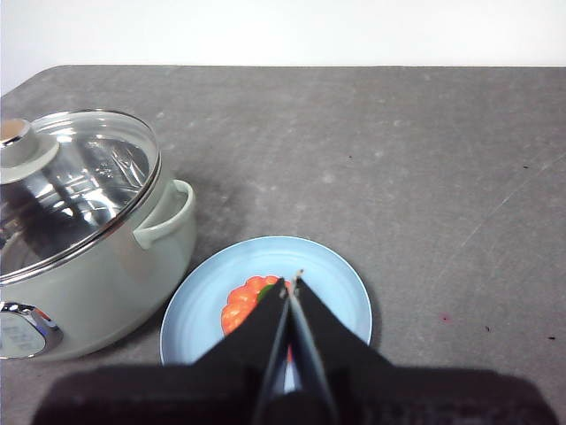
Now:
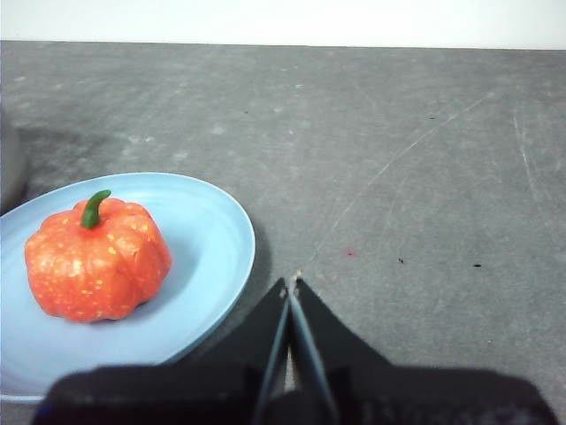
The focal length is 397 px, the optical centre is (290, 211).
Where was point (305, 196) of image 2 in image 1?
[406, 255]
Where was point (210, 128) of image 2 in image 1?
[322, 176]
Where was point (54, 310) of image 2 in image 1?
hidden
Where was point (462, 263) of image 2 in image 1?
[539, 334]
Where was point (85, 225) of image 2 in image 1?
hidden
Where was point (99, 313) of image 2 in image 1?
hidden
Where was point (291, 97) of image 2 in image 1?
[390, 138]
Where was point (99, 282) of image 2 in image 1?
hidden
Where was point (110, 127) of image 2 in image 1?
[241, 174]
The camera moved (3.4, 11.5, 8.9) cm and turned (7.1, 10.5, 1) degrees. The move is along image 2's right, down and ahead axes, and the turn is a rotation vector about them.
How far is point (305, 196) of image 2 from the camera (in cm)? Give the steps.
Same point in image 1: (406, 255)
Lens distortion: small
With the camera's turn undone = (406, 255) rotated by (-7.1, -10.5, -1) degrees = (333, 302)
Disparity in y = 302 - 196 = 106 px
Pixels from centre = 302 - 211 = 91 px
Depth = (focal length · move down - pixels from centre · move ahead) / disparity = (397 · 11.5 - 91 · 8.9) / 106 = (4565.5 - 809.9) / 106 = 3755.6 / 106 = 35.4 cm
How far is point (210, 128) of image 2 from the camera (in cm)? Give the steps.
Same point in image 1: (322, 176)
Lens distortion: small
With the camera's turn undone = (322, 176) rotated by (-7.1, -10.5, -1) degrees = (249, 225)
Disparity in y = 225 - 128 = 97 px
Pixels from centre = 225 - 211 = 14 px
Depth = (focal length · move down - pixels from centre · move ahead) / disparity = (397 · 11.5 - 14 · 8.9) / 97 = (4565.5 - 124.6) / 97 = 4440.9 / 97 = 45.8 cm
